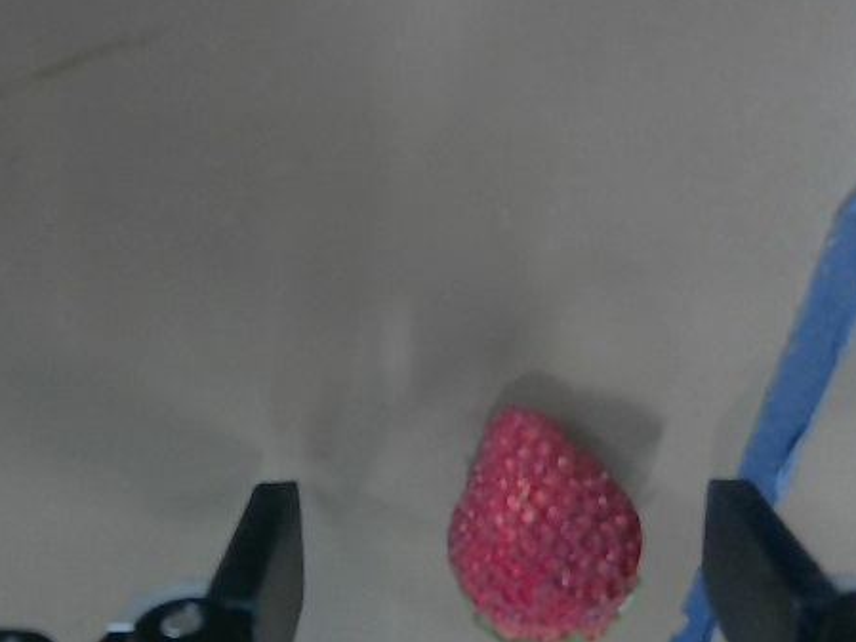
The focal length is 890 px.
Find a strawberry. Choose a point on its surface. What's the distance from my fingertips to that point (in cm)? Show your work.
Where the fingertips would meet: pixel (502, 523), depth ≈ 15.9 cm
Strawberry: pixel (544, 530), depth ≈ 13.3 cm
Ahead = object depth − fingertip depth = 13.3 − 15.9 = -2.6 cm
Right of the fingertips ≈ 0.4 cm
Down from the fingertips ≈ -0.5 cm
Distance = √(ahead² + right² + down²) = √((-2.6)² + 0.4² + (-0.5)²) = 2.7 cm
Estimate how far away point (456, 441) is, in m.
0.148
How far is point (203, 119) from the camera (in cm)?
11.2
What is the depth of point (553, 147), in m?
0.118
